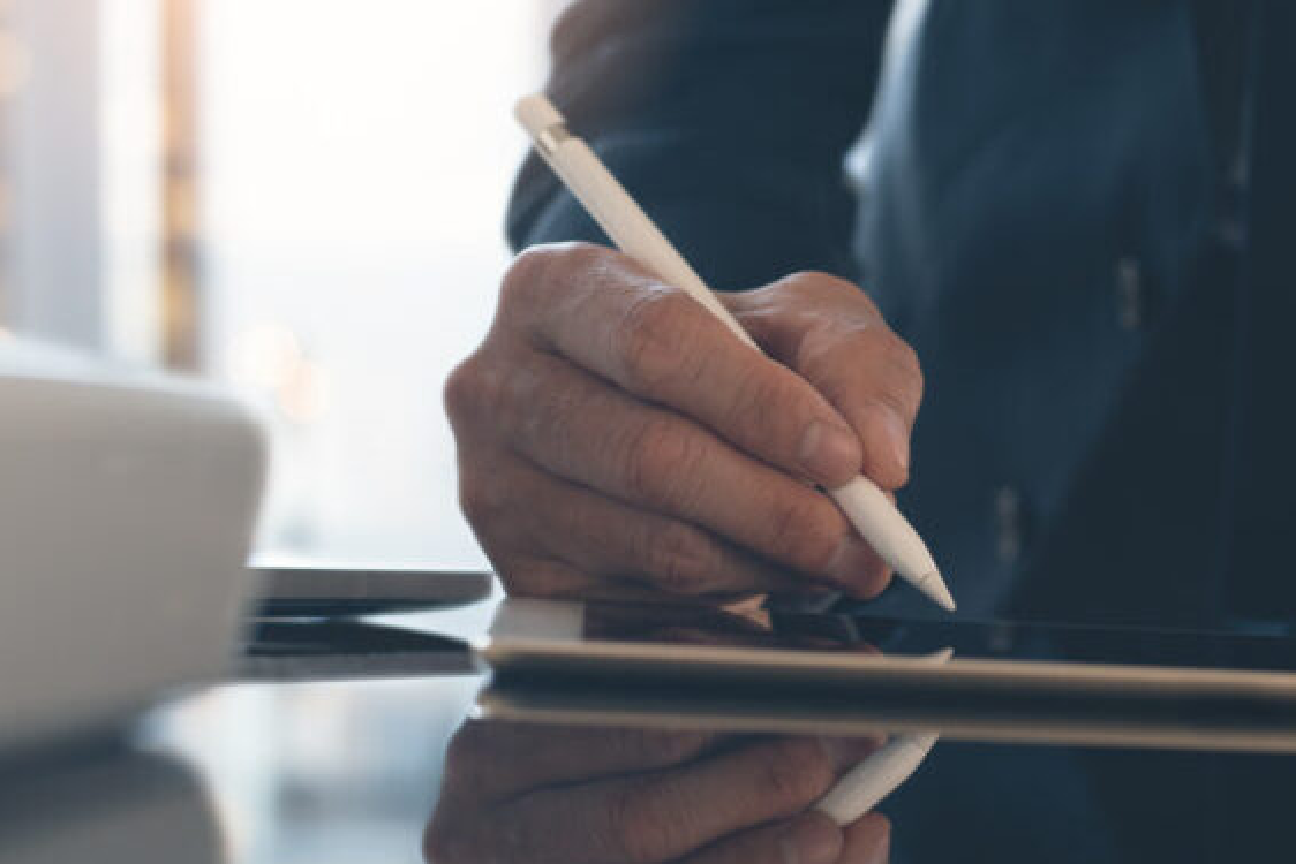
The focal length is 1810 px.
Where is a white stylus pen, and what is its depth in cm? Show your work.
Location: (683, 279)
Endpoints: (524, 100), (953, 609)
Size in the image = sqrt((953 - 524)^2 + (609 - 100)^2) = 666 px
Real size ≈ 15.3 cm
Depth = focal length * real size / size in the image = 1810 * 15.3 / 666 = 41.6 cm
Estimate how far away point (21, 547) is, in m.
0.200
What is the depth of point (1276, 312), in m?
0.485
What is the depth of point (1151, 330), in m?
0.592
